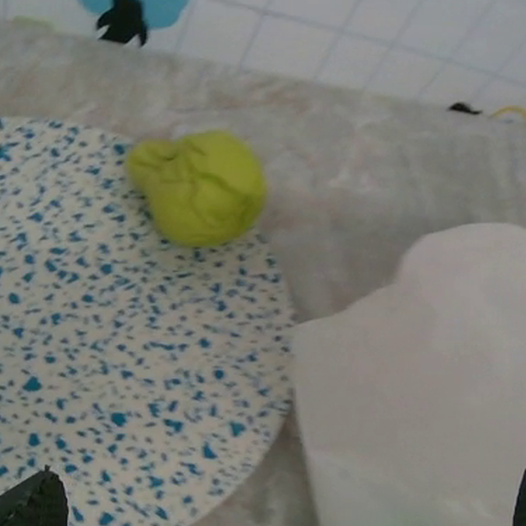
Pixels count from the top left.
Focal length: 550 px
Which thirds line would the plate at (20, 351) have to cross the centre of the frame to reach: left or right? right
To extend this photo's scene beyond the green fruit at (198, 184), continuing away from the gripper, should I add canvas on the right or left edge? left
